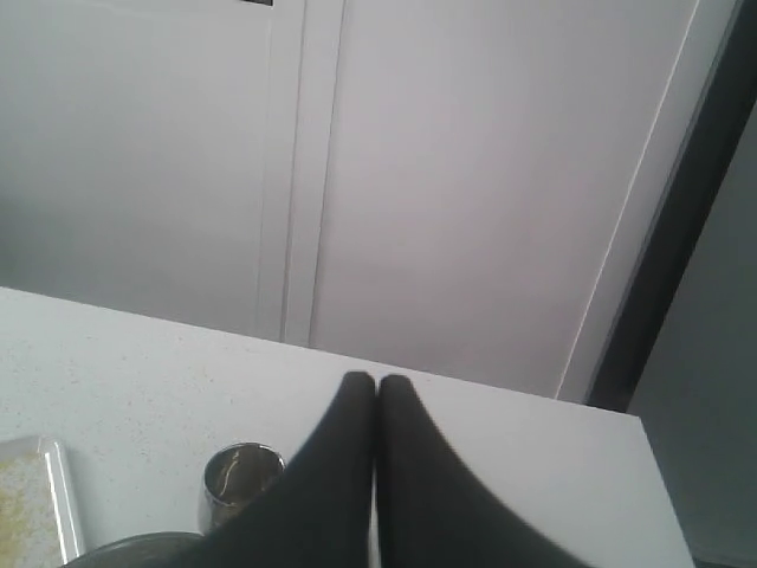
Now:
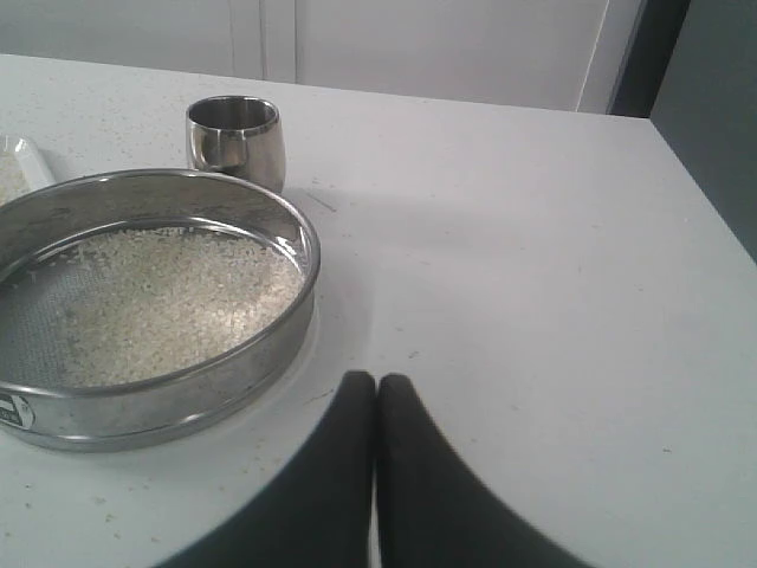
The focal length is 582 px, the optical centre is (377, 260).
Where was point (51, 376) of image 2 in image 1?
out of view
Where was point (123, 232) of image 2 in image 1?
out of view
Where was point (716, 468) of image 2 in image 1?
out of view
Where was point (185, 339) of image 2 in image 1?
out of view
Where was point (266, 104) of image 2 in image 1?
[275, 455]
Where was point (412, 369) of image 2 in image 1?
out of view
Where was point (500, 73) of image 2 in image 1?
[503, 311]
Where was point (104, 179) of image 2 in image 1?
[120, 548]
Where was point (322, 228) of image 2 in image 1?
out of view
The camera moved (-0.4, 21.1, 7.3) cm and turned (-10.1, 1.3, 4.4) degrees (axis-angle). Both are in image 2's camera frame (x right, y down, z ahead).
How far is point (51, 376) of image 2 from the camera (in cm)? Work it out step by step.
In image 1: out of view, so can't triangulate
Depth ~ 32.0 cm
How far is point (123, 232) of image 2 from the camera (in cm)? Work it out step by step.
In image 1: out of view, so can't triangulate
Depth ~ 42.8 cm
